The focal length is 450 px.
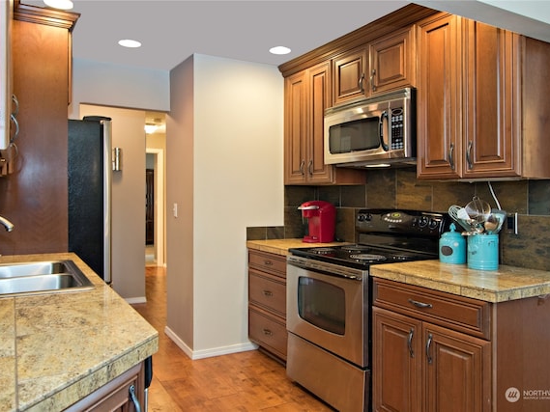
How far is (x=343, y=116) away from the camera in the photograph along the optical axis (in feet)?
9.84

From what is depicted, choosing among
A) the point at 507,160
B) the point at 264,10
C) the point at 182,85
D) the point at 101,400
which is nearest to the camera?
the point at 101,400

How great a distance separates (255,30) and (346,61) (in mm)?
641

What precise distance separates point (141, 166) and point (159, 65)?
177cm

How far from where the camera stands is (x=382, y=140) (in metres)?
2.68

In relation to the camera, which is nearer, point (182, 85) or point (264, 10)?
point (264, 10)

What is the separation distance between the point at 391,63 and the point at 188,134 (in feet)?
5.37

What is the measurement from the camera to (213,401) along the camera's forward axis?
2.72 metres

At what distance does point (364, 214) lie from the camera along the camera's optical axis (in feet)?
10.7

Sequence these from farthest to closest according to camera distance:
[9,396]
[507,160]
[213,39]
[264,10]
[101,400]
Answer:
[213,39]
[264,10]
[507,160]
[101,400]
[9,396]

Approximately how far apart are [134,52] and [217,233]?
1.49 meters

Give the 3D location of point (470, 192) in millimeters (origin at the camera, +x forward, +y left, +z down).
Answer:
(2581, -1103, -76)

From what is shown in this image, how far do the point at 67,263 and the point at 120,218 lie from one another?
2919 mm

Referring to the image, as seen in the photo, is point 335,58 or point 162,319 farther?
point 162,319

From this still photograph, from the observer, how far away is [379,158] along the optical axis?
272cm

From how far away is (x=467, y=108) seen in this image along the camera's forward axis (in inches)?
88.2

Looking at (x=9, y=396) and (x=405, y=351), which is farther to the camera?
(x=405, y=351)

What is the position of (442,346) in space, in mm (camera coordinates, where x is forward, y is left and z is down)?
(1962, -719, 607)

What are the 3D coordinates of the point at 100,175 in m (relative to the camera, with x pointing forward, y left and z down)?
(3.23, 1.25, -0.22)

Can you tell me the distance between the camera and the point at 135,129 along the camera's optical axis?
5.15 meters

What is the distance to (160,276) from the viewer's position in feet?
22.5

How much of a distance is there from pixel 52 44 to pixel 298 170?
189 cm

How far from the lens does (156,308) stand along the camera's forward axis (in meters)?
5.00
